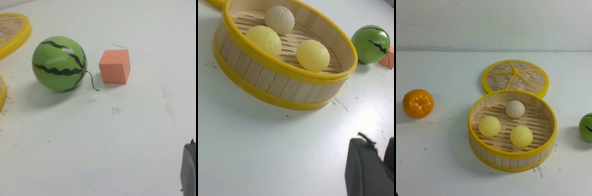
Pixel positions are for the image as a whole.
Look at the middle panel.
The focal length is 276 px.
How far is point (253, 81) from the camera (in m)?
0.37
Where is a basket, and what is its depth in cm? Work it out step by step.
Location: (268, 79)
Opposite edges: (221, 20), (344, 82)
Size in the image = sqrt((344 - 221)**2 + (82 - 20)**2) = 138 px
True size ~ 19.4 cm
Distance = focal length * true size / size in the image = 276 * 19.4 / 138 = 38.8 cm
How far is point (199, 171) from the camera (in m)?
0.27
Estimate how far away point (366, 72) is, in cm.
55.4
